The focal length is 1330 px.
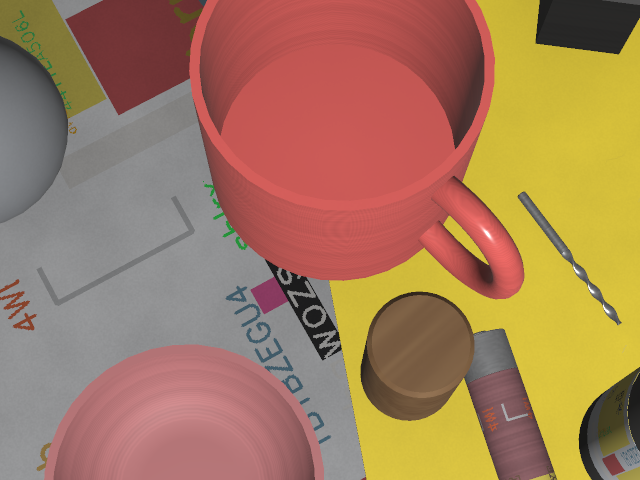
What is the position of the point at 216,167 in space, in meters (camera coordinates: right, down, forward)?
(-0.032, -0.023, 0.415)

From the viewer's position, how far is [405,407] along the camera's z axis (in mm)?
426

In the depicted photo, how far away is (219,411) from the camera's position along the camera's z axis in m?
0.45

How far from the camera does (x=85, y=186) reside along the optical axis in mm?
479

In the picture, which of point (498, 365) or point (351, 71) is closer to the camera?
point (498, 365)

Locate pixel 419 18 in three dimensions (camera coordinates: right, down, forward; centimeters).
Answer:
(3.3, -7.4, 44.3)

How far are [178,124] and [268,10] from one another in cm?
6.5

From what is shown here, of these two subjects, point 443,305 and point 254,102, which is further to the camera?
point 254,102

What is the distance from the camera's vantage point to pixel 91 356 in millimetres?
463

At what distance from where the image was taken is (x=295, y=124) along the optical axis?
48.0cm

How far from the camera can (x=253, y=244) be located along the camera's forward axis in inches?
18.21

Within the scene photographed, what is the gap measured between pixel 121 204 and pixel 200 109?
3.80 inches

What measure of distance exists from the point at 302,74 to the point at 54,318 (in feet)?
0.41

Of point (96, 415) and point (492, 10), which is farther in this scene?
point (492, 10)

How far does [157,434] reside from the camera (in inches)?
17.81

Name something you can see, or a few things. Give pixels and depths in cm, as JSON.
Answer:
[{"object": "mug", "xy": [351, 133], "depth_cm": 47.9}, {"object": "cylinder", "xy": [416, 355], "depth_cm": 40.5}]

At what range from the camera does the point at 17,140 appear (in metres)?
0.42
